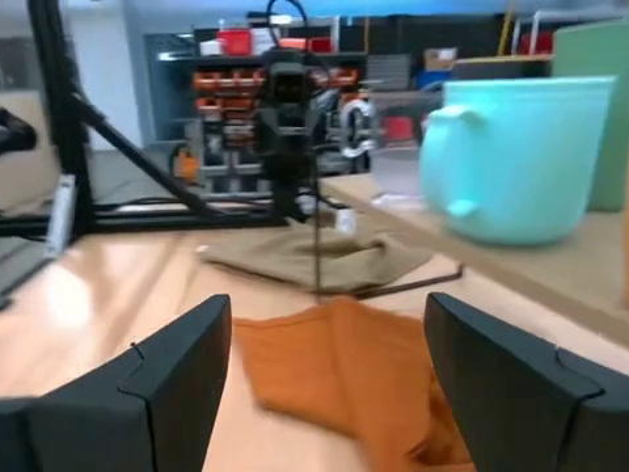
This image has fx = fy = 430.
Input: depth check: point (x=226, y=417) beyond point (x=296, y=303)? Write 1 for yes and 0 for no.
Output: 0
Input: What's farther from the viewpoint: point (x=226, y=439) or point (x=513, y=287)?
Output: point (x=226, y=439)
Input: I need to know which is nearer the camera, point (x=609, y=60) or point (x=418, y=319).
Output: point (x=609, y=60)
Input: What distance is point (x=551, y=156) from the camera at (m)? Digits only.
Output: 0.224
